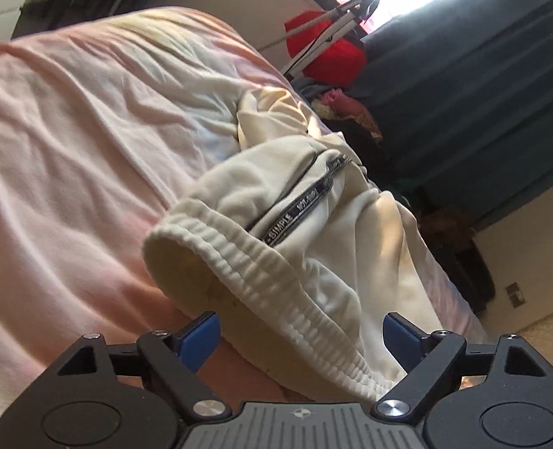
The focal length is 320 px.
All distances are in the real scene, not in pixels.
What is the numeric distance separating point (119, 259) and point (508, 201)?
231.9 centimetres

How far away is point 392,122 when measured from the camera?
169.4 centimetres

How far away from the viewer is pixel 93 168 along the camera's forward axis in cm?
20.5

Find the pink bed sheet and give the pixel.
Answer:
[68,137]

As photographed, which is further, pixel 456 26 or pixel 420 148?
pixel 420 148

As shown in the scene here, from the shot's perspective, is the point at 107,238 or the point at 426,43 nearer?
the point at 107,238

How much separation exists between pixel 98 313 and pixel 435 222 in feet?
6.377

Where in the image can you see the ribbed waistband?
(257, 259)

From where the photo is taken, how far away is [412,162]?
1.796m

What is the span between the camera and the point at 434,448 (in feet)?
0.135

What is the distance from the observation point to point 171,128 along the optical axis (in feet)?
0.978

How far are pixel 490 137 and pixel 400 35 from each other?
839mm

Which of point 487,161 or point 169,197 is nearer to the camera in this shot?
point 169,197

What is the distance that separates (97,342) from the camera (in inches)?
3.36

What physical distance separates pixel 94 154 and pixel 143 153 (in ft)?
0.157

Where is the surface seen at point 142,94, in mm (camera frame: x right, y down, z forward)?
(-142, -138, 288)

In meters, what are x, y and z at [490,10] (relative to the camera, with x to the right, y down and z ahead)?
(1.177, -1.265, 1.148)

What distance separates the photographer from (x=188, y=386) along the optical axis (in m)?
0.069

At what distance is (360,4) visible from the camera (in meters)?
1.002
